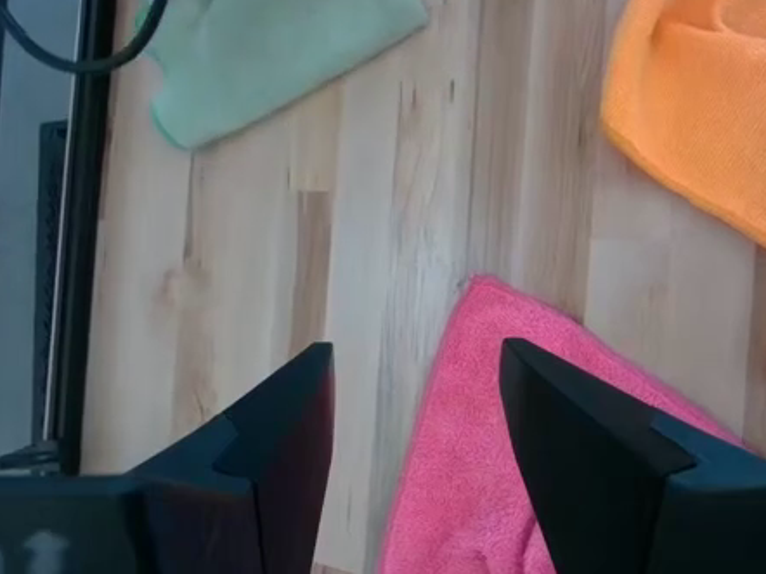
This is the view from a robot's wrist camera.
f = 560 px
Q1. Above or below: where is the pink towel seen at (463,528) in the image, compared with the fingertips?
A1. Below.

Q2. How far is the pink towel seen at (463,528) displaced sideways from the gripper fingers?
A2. 2.1 inches to the right.

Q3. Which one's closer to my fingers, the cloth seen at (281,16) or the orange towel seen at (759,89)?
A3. The orange towel.

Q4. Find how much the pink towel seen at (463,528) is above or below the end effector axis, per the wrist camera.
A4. 8.8 inches down.

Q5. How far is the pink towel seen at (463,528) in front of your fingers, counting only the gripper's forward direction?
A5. About 7.2 inches.

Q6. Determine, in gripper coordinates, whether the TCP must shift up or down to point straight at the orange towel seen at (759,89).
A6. Up.

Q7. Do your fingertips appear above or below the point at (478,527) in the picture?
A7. Above.

